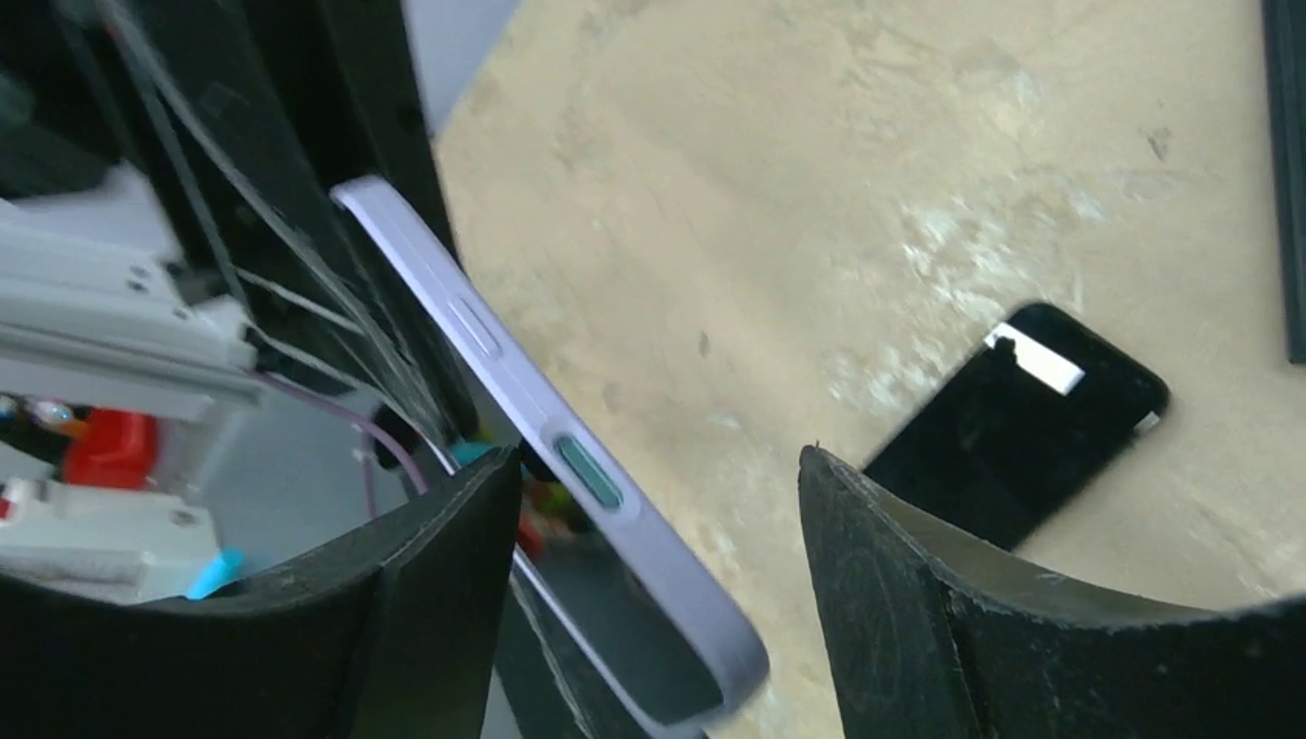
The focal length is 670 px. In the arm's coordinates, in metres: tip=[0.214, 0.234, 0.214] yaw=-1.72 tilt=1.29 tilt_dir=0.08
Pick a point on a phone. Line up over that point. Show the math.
Phone: at (1049, 399)
Spot straight below the gripper: (656, 497)
Offset right in the picture ≈ 0.060 m
Offset up in the picture ≈ 0.066 m
Picture right, in the arm's axes = (cos(yaw), sin(yaw)) = (cos(-1.72), sin(-1.72)) = (-0.149, -0.989)
Picture up, in the arm's axes = (-sin(yaw), cos(yaw)) = (0.989, -0.149)
Move = offset right × picture right + offset up × picture up = 0.060 × (-0.149, -0.989) + 0.066 × (0.989, -0.149) = (0.056, -0.069) m
Target = tip + move = (0.214, 0.234) + (0.056, -0.069) = (0.270, 0.165) m
Distance to move = √(0.056² + (-0.069)²) = 0.089 m
Lined up before moving (within 0.02 m)? 0.089 ≥ 0.02, so no
